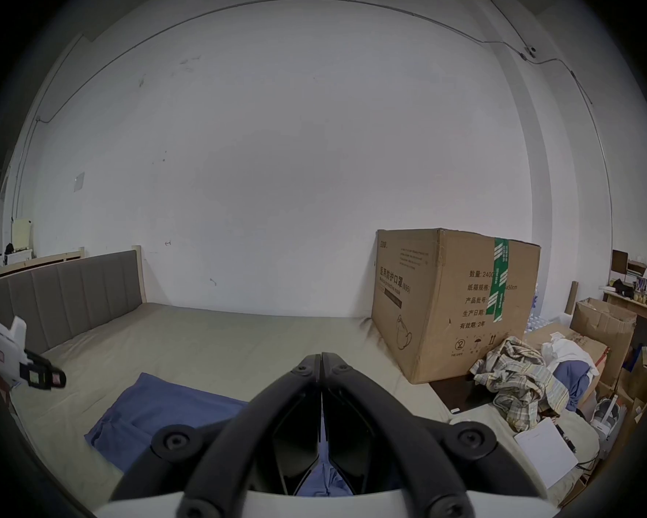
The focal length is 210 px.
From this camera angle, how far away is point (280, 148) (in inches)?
40.56

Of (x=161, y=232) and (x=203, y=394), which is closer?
(x=203, y=394)

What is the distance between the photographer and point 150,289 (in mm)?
1098

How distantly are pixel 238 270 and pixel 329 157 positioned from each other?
80.0cm

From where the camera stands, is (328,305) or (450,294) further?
(328,305)

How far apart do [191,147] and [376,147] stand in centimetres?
111.8

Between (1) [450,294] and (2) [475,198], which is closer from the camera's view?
(1) [450,294]

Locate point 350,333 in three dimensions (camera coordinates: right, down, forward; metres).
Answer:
(0.129, 0.353, 0.934)

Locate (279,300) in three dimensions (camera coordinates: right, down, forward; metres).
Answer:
(-0.249, 0.233, 1.130)

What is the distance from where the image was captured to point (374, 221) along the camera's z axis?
1.09 meters

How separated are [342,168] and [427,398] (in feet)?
3.58

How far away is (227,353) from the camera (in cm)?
68.6

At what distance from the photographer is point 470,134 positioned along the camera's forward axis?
1019mm

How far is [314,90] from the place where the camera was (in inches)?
38.76

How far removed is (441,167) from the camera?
105.4 cm

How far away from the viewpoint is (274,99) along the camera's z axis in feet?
3.24

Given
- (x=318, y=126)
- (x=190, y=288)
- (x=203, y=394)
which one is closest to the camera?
(x=203, y=394)

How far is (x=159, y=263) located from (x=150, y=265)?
87 millimetres

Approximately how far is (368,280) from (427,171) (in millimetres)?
739

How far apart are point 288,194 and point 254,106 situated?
61.9 cm

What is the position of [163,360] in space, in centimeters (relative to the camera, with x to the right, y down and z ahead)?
(-58.2, 36.3, 54.6)

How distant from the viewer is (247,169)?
1039mm

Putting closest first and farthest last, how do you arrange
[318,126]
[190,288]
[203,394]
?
[203,394] < [318,126] < [190,288]
